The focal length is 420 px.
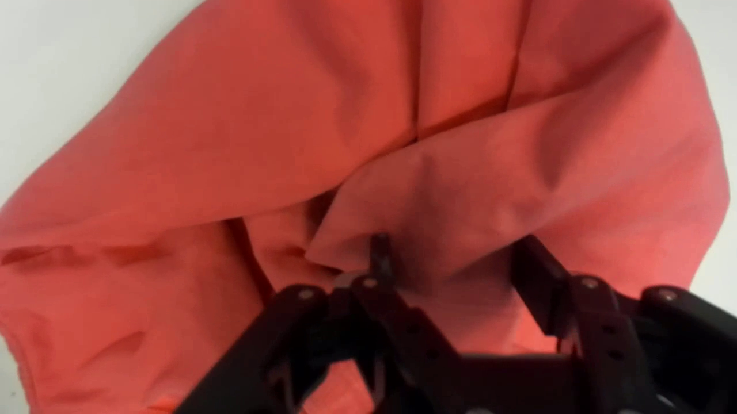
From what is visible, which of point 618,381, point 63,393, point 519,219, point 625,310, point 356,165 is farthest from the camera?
point 63,393

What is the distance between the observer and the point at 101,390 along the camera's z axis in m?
0.192

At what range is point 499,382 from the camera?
8.8cm

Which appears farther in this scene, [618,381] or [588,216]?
[588,216]

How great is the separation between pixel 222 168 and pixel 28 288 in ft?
0.317

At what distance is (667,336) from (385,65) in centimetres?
12.5

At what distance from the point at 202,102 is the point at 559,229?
14.3cm

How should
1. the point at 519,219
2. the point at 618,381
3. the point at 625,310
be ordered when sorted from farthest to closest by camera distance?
the point at 519,219, the point at 625,310, the point at 618,381

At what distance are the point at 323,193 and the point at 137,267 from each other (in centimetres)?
8.3

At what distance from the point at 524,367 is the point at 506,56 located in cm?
11.4

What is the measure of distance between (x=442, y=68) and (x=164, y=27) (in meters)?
0.123

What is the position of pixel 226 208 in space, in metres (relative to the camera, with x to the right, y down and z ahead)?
(-0.057, 0.000, 0.167)

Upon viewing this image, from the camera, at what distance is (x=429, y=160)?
0.155 meters

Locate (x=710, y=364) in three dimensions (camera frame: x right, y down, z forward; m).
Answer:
(0.082, 0.038, 0.102)

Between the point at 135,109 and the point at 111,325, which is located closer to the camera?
the point at 135,109

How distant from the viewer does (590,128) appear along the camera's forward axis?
0.445 ft

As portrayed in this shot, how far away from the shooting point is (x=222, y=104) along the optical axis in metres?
0.163

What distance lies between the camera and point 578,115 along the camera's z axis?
14.0 centimetres

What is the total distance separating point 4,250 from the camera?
0.549 feet

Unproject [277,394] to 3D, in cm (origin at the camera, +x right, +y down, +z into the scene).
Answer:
(-2.0, 4.1, 9.2)

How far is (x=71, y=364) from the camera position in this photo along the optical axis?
0.620 feet

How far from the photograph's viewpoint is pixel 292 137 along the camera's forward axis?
0.165 m

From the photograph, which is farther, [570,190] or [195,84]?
[195,84]
